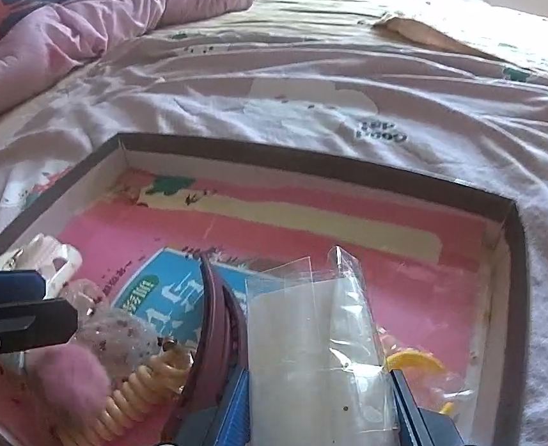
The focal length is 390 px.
(1) What depth would a depth sensor at the camera report for pixel (113, 349)?
Solution: 6.4 inches
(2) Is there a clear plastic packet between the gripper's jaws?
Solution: Yes, a clear plastic packet is between the jaws.
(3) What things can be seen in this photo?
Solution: There is an open box with a pink interior, a clear plastic packet, a coiled beige band, a fuzzy pink ball, a dark curved item, a blue printed card, rumpled printed fabric and parts of a gripper.
(4) Give the depth of pixel (297, 11) relative to the camera.
Solution: 36.3 inches
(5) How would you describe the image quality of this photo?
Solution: Soft and slightly grainy, with daylight
(6) What is the depth value of the rumpled quilt located at (21, 55)?
Solution: 23.3 inches
